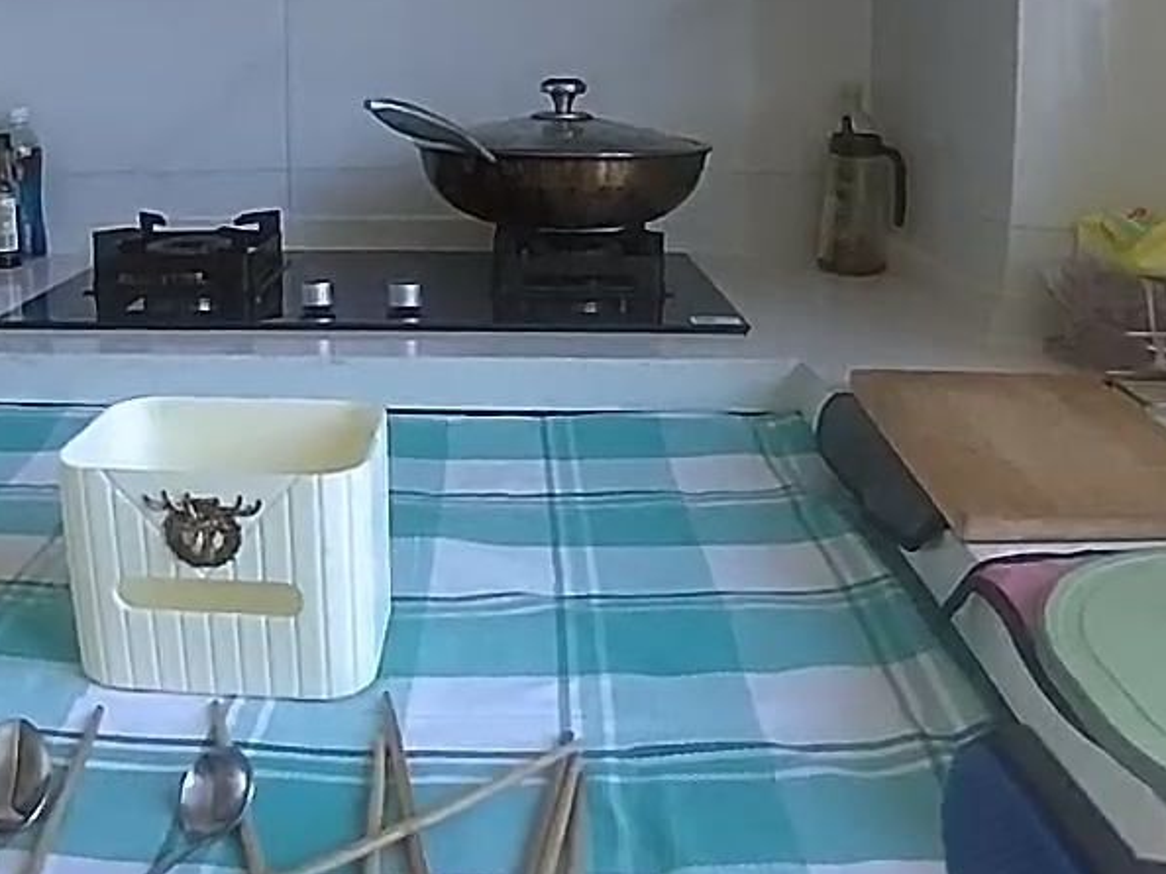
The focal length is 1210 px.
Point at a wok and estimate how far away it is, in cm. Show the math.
Position in the image: (554, 169)
Edges: (421, 153), (709, 153)
Apparent size = 709 - 421 = 288 px
Actual size ~ 29.8 cm
Depth = focal length * actual size / apparent size = 1210 * 29.8 / 288 = 125.2 cm
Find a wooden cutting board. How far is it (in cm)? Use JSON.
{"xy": [1023, 452], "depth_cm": 70.8}
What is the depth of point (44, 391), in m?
1.066
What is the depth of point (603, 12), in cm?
150.9
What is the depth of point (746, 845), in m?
0.472
